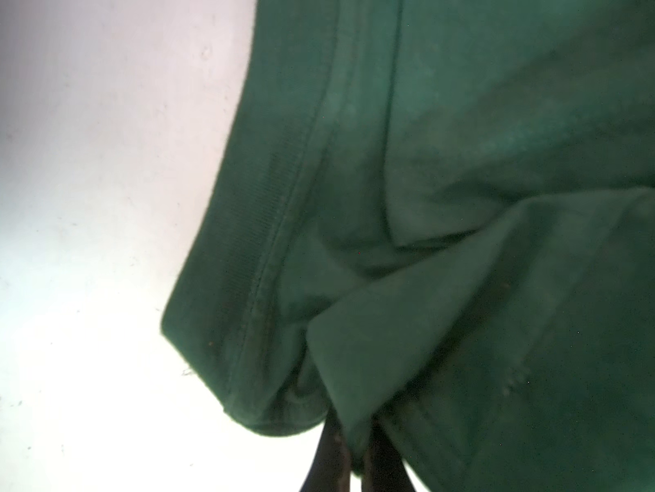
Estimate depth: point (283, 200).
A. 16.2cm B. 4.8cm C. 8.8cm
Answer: C.
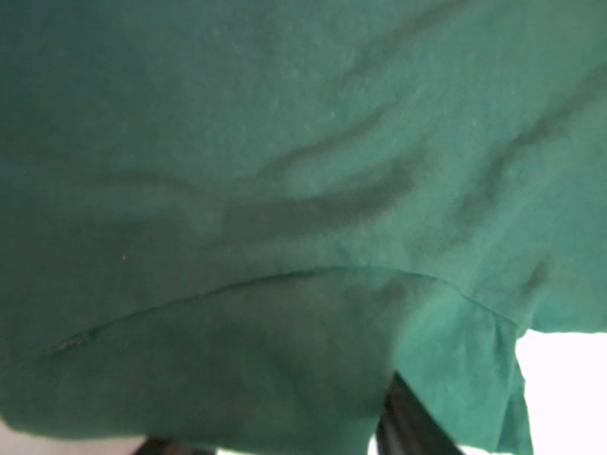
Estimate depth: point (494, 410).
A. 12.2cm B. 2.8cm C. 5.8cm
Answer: A.
